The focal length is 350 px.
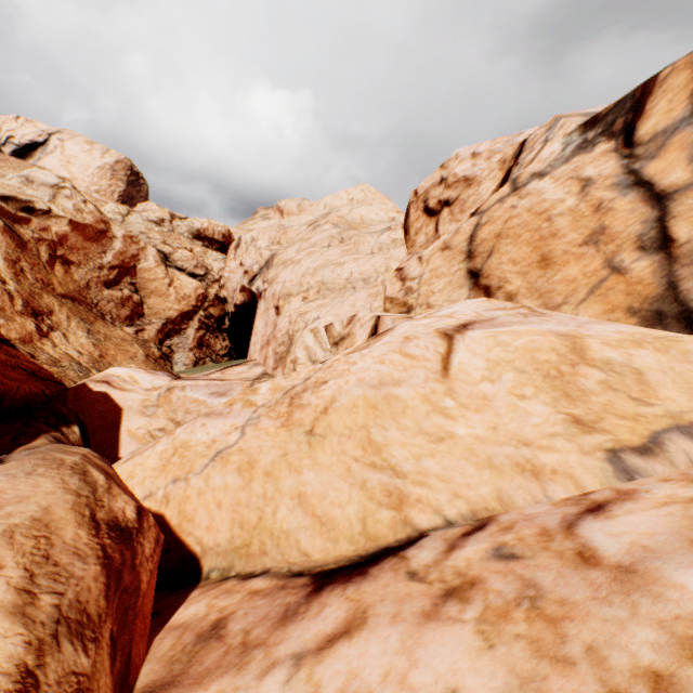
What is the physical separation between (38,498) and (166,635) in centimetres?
199

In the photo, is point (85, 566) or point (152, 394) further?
point (152, 394)

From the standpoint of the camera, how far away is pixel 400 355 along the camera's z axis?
6938 millimetres

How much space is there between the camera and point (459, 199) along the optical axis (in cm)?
1361

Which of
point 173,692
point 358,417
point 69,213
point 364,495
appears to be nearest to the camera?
point 173,692

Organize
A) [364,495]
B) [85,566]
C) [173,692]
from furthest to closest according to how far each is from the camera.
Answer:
1. [364,495]
2. [85,566]
3. [173,692]

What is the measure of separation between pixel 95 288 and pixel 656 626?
2161 cm

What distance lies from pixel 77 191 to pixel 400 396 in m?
20.2

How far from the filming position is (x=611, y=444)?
4.81 metres

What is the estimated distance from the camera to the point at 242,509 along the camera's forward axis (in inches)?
225

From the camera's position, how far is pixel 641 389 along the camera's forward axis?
17.4ft

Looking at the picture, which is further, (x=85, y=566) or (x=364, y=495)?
(x=364, y=495)

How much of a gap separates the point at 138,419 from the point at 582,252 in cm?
1270

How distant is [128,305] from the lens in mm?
19109

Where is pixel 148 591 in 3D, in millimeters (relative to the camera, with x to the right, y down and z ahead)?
(-2156, 2676, 3781)

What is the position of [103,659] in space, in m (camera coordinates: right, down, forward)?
(-1.98, 2.55, 2.82)

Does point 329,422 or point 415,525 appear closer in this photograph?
point 415,525

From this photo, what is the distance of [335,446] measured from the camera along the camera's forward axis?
593cm

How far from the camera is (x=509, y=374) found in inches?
238

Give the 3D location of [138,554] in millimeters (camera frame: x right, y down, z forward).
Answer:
(-2178, 2178, 3621)

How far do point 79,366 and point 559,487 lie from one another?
17.3 meters

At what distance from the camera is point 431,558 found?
3.52m

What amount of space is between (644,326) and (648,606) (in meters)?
6.09
